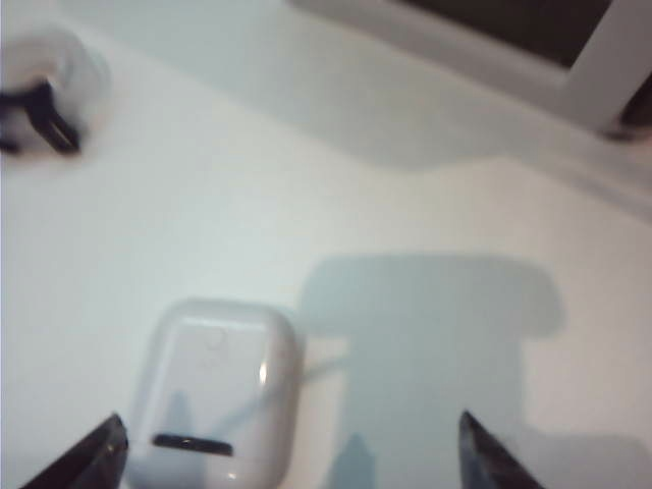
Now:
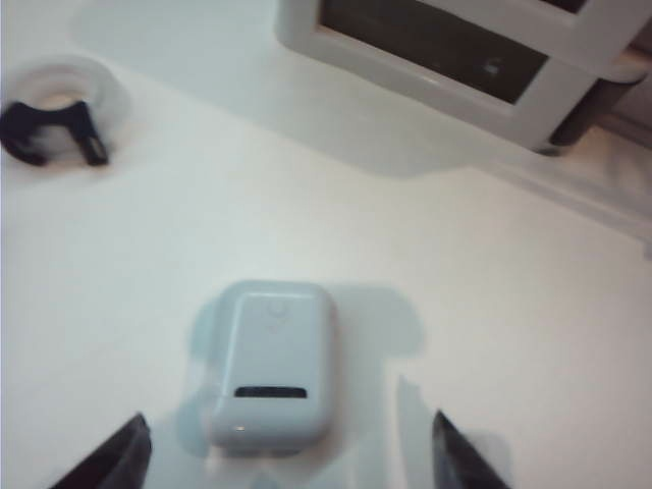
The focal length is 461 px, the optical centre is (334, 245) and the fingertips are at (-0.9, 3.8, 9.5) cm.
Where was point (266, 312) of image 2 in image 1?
[202, 345]
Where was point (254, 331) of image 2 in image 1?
[184, 367]
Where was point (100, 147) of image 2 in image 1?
[65, 133]
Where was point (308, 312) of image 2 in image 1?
[248, 347]
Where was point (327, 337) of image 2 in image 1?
[268, 381]
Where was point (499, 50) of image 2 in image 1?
out of view
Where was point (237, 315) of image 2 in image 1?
[169, 347]
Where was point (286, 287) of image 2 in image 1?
[233, 312]
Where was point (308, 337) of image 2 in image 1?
[244, 379]
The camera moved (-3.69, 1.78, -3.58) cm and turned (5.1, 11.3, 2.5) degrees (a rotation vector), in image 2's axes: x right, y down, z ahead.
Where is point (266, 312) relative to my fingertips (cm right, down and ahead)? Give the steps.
Match in image 1: (202, 345)
Lens distortion: small
With the camera's turn undone = (202, 345) rotated by (-5.1, -11.3, -2.5) degrees = (97, 408)
Shift in x = 97 − 266 = -169 px
Pixels from centre = 97 − 334 = -237 px
Depth = (focal length × move right − pixels from centre × move ahead) / shift = (461 × (-3.69) − (-237) × (-3.58)) / (-169) = (-1701.09 − 848.46) / (-169) = -2549.55 / (-169) = 15.1 cm
Right of the camera = (x − centre x) × depth / focal length = (266 − 334) × 15.1 / 461 = -2.2 cm
Down from the camera = (y − centre y) × depth / focal length = (312 − 245) × 15.1 / 461 = 2.2 cm
From the fingertips = (right, down, depth) − fingertips = (-2.2, 2.2, 15.1) − (-0.9, 3.8, 9.5) = (-1.3, -1.6, 5.6) cm
Would closing now pinch that exact spot? no
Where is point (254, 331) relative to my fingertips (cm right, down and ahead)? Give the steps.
Match in image 1: (184, 367)
Lens distortion: small
With the camera's turn undone = (184, 367) rotated by (-5.1, -11.3, -2.5) degrees = (76, 435)
Shift in x = 76 − 254 = -178 px
Pixels from centre = 76 − 334 = -258 px
Depth = (focal length × move right − pixels from centre × move ahead) / shift = (461 × (-3.69) − (-258) × (-3.58)) / (-178) = (-1701.09 − 923.64) / (-178) = -2624.73 / (-178) = 14.7 cm
Right of the camera = (x − centre x) × depth / focal length = (254 − 334) × 14.7 / 461 = -2.6 cm
Down from the camera = (y − centre y) × depth / focal length = (331 − 245) × 14.7 / 461 = 2.7 cm
From the fingertips = (right, down, depth) − fingertips = (-2.6, 2.7, 14.7) − (-0.9, 3.8, 9.5) = (-1.7, -1.1, 5.2) cm
Would closing now pinch that exact spot? no
